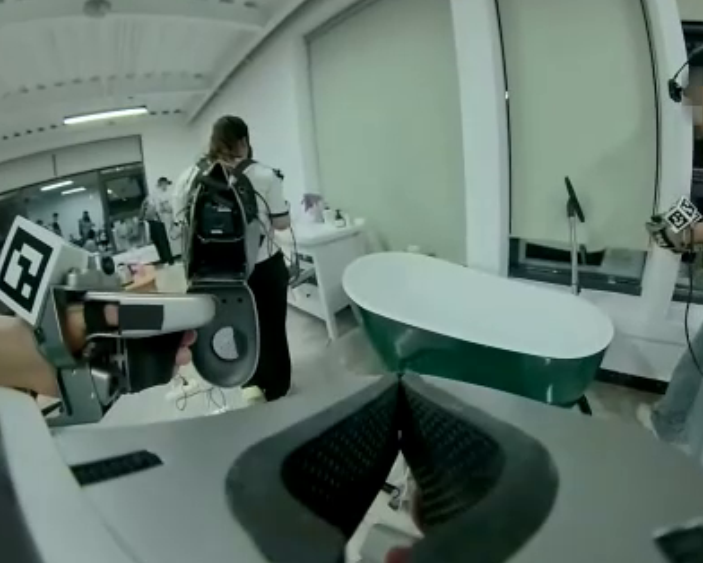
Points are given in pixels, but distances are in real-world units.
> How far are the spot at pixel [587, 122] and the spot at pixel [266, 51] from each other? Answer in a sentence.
The spot at pixel [587, 122] and the spot at pixel [266, 51] sit about 2.96 metres from each other.
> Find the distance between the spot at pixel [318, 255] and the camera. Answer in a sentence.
The depth of the spot at pixel [318, 255] is 1.78 metres.
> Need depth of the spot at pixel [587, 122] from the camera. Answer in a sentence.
The spot at pixel [587, 122] has a depth from the camera of 0.85 metres.
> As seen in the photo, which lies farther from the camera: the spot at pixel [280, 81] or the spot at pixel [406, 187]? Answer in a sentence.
Looking at the spot at pixel [280, 81] and the spot at pixel [406, 187], the one further back is the spot at pixel [280, 81].
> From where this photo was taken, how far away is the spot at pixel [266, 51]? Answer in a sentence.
The spot at pixel [266, 51] lies at roughly 2.23 metres from the camera.
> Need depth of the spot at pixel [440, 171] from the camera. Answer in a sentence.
The photo places the spot at pixel [440, 171] at a depth of 1.54 metres.
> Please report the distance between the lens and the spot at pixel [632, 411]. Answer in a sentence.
The camera's distance to the spot at pixel [632, 411] comes out to 0.83 metres.
